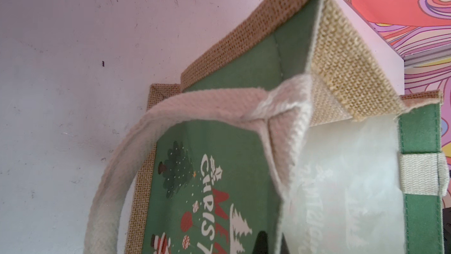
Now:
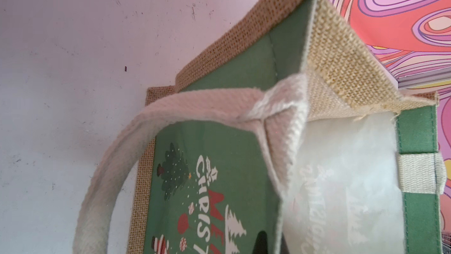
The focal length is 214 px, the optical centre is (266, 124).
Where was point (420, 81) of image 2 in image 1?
[428, 58]
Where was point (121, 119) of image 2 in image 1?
[102, 118]
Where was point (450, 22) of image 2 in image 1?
out of view
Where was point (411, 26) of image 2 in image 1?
out of view
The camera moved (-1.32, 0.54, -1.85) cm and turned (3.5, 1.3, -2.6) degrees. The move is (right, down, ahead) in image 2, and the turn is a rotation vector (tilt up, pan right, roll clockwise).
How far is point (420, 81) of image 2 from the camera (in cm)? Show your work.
Same point in image 1: (428, 58)
Lens distortion: small, but non-square pixels can throw off triangulation
Depth by eye ~ 81.5 cm
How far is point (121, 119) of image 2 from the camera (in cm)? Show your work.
Same point in image 1: (102, 118)
Lens distortion: small
Without the rotation = (102, 118) rotated by (-3.5, -1.3, 2.6) degrees = (94, 123)
Disparity in x = 94 - 121 = -27 px
Pixels from centre = 94 - 266 = -172 px
Depth = (focal length * move right - pixels from centre * move ahead) / disparity = (214 * (-1.32) - (-172) * (-1.85)) / (-27) = (-282.48 - 318.2) / (-27) = -600.68 / (-27) = 22.2 cm
